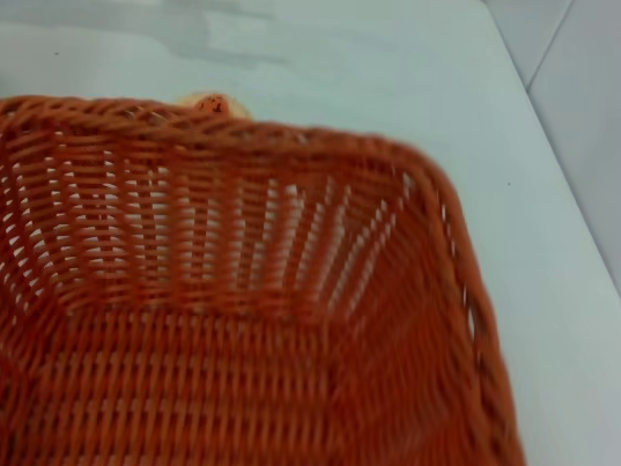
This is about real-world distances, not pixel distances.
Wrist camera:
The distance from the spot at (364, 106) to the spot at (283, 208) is 23.5 centimeters.
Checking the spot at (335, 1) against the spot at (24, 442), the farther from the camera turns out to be the spot at (335, 1).
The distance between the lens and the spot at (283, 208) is 31.6 centimeters.
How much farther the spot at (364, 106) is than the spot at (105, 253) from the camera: 20.8 centimeters.
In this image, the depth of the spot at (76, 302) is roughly 32.8 centimeters.
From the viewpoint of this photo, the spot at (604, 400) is 37.6 centimeters away.
